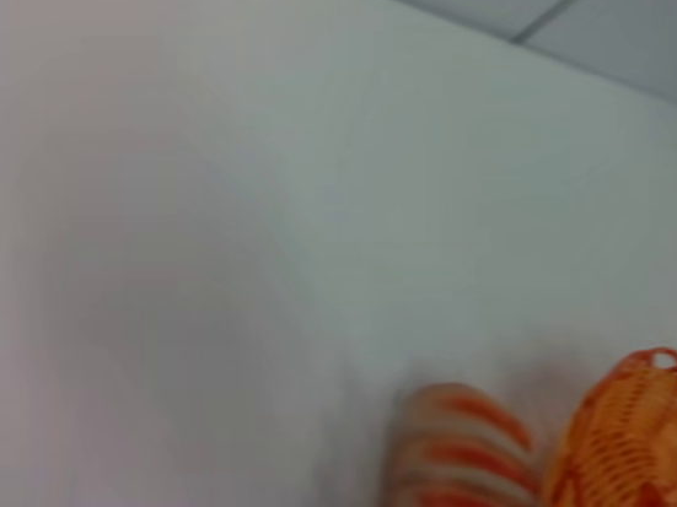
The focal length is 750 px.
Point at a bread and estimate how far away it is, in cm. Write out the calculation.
Pixel: (462, 452)
Edges: (388, 445), (531, 445)
Size in pixels = 531 - 388 = 143 px
Actual size ≈ 5.2 cm
Distance from the camera = focal length × actual size / size in pixels = 750 × 5.2 / 143 = 27.3 cm
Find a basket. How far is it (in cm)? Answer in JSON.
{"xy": [651, 446], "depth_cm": 36.5}
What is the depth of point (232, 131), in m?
0.298
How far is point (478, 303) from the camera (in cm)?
35.6
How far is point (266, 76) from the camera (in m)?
0.329
